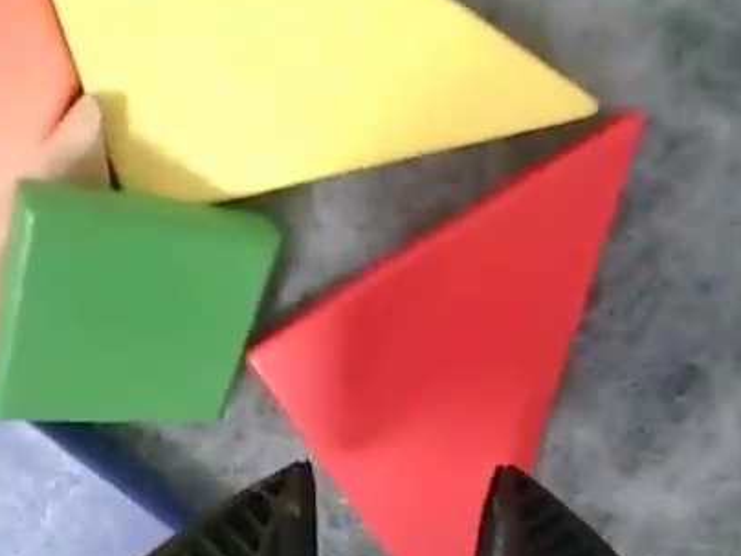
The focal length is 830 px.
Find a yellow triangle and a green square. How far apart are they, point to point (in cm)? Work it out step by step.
Yellow triangle: pixel (259, 55), depth: about 11.0 cm
Green square: pixel (132, 290), depth: about 11.3 cm
Gap in the image plane: about 3.5 cm
Depth gap = 11.3 - 11.0 = 0.3 cm
Total distance = sqrt(gap in the image plane^2 + depth gap^2) = sqrt(3.5^2 + 0.3^2) = 3.5 cm
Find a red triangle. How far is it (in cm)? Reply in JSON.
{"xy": [413, 378], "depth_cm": 13.0}
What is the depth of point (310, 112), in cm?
11.3
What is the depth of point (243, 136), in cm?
11.4
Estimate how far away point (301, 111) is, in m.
0.112
